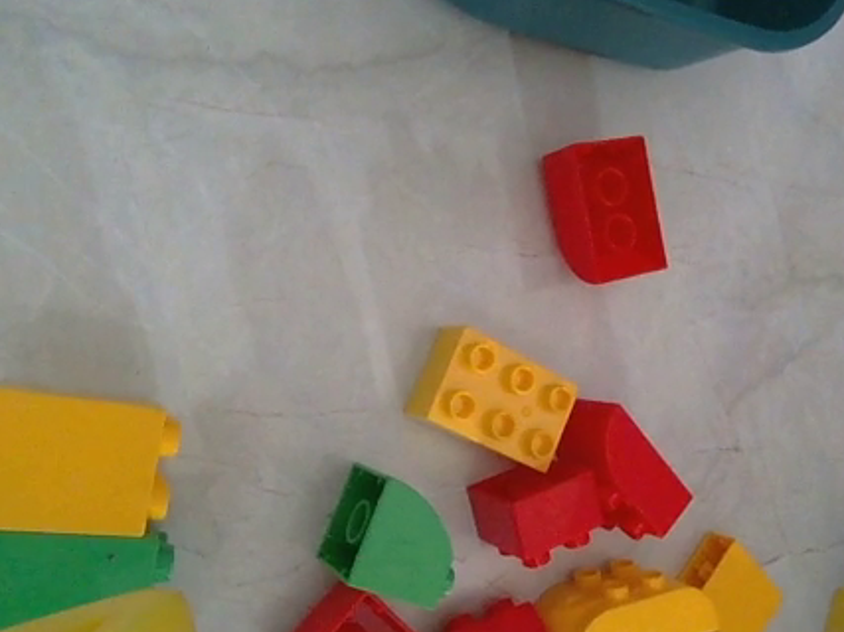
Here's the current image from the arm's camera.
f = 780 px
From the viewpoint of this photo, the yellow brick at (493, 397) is 0.247 m away.
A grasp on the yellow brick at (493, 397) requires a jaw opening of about 0.031 m.
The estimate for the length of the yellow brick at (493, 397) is 0.051 m.
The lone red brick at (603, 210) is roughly 0.037 m across.
